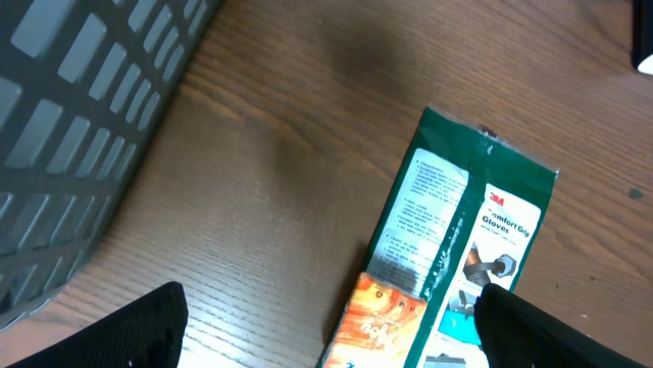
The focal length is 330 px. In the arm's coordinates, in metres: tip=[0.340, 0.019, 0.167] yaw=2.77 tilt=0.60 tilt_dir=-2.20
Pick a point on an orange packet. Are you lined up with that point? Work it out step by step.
Orange packet: at (384, 313)
Going straight down, the gripper lands at: (289, 252)
Error right in the picture ≈ 0.065 m
Error up in the picture ≈ -0.039 m
Picture right, in the arm's axes = (cos(yaw), sin(yaw)) = (cos(2.77), sin(2.77)) = (-0.932, 0.363)
Picture up, in the arm's axes = (-sin(yaw), cos(yaw)) = (-0.363, -0.932)
Move = error right · picture right + error up · picture up = 0.065 · (-0.932, 0.363) + (-0.039) · (-0.363, -0.932) = (-0.046, 0.060) m
New position = tip + move = (0.340, 0.019) + (-0.046, 0.060) = (0.294, 0.079) m
Distance to move = √((-0.046)² + 0.060²) = 0.076 m
Lined up (within 0.02 m)? 0.076 ≥ 0.02, so no
